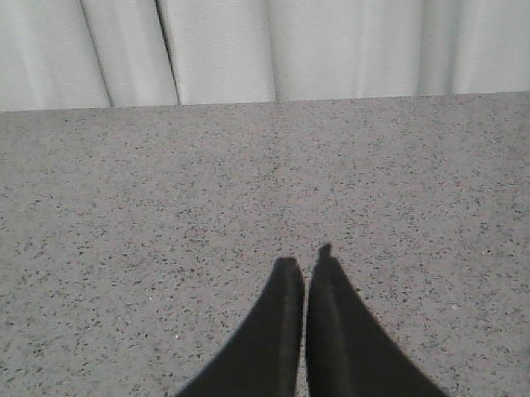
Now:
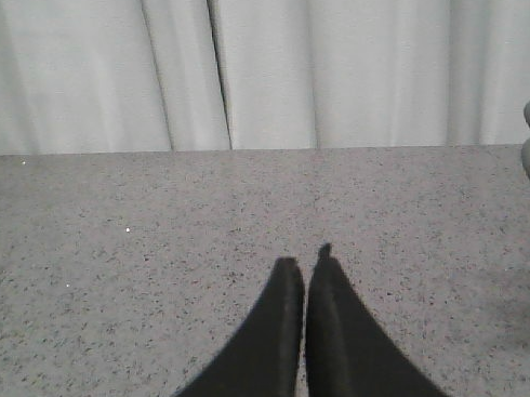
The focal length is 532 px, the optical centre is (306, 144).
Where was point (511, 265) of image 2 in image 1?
[489, 248]
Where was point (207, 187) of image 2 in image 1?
[151, 155]
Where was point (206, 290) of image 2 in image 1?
[150, 292]
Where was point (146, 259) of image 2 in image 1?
[81, 252]
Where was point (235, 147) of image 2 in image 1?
[183, 101]
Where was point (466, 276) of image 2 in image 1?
[441, 263]
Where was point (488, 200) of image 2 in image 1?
[463, 165]
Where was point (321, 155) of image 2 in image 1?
[281, 110]
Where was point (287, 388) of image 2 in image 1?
on the gripper
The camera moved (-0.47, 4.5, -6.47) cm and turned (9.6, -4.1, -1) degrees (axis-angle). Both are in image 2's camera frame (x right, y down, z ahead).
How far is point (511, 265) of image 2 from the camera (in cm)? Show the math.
Match in image 1: (489, 248)
Lens distortion: small
Without the rotation = (489, 248) rotated by (-9.6, 4.1, 1) degrees = (541, 353)
Parallax in y = 353 − 265 = 88 px
Pixels from centre = 353 − 144 = 209 px
Depth = (focal length × move down − pixels from centre × move ahead) / parallax = (532 × 4.5 − 209 × (-6.47)) / 88 = (2394 − (-1352.23)) / 88 = 3746.23 / 88 = 42.6 cm
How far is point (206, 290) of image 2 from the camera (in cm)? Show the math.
Match in image 1: (150, 292)
Lens distortion: small
Without the rotation = (150, 292) rotated by (-9.6, 4.1, 1) degrees = (179, 387)
Parallax in y = 387 − 290 = 97 px
Pixels from centre = 387 − 144 = 243 px
Depth = (focal length × move down − pixels from centre × move ahead) / parallax = (532 × 4.5 − 243 × (-6.47)) / 97 = (2394 − (-1572.21)) / 97 = 3966.21 / 97 = 40.9 cm
